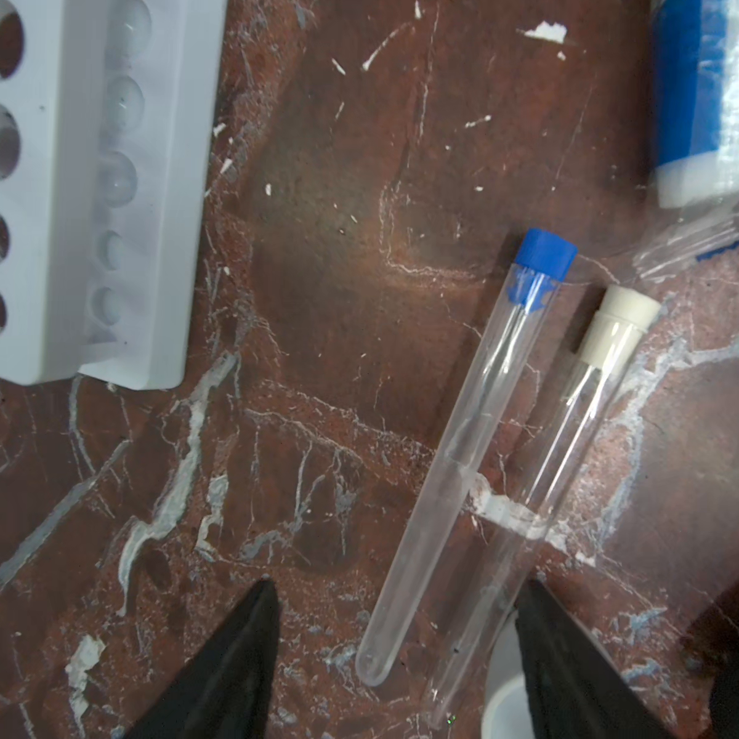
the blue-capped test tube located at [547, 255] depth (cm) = 12
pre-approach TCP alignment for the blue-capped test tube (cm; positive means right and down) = (+4, -6)
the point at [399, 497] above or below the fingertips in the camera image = above
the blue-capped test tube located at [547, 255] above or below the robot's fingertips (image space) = above
